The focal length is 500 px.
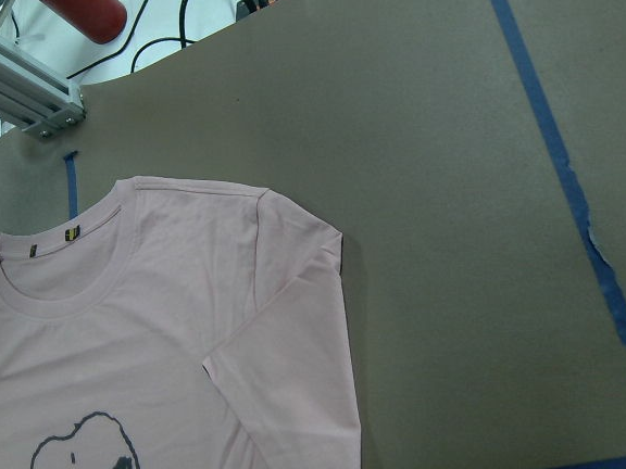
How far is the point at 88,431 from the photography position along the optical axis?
40.5 centimetres

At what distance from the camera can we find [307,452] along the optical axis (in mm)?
334

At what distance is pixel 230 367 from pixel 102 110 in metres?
0.287

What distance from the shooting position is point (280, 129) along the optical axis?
409mm

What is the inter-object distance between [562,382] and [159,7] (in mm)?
625

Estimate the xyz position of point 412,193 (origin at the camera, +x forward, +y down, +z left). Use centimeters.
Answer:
(35.5, -2.9, -7.0)

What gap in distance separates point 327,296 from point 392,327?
0.168 ft

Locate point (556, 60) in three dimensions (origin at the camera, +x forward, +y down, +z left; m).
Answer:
(0.340, -0.117, -0.164)

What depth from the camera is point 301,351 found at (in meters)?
0.355

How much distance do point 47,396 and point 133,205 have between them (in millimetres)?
180

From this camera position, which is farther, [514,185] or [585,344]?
[514,185]

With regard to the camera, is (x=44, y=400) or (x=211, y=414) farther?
(x=44, y=400)

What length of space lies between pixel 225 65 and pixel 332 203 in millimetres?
172

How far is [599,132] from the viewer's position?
0.319 meters

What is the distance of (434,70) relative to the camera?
372 mm

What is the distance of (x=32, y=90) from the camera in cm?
44.0

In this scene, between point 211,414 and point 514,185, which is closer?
point 514,185

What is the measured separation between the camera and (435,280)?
33.4cm

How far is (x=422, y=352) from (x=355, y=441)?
2.84 inches

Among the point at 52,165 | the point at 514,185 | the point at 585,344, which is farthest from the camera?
the point at 52,165

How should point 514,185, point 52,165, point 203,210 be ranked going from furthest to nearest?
point 52,165
point 203,210
point 514,185

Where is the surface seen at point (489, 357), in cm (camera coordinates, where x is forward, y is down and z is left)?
(31.0, 7.6, -10.9)

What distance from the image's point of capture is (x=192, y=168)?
433 mm
